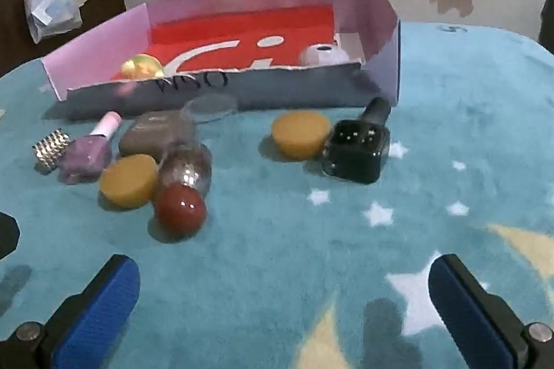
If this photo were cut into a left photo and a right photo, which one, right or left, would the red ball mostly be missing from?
right
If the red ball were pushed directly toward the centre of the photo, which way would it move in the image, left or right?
right
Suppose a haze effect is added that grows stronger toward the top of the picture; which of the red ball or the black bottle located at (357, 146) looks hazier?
the black bottle
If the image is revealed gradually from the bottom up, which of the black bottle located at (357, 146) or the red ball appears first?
the red ball
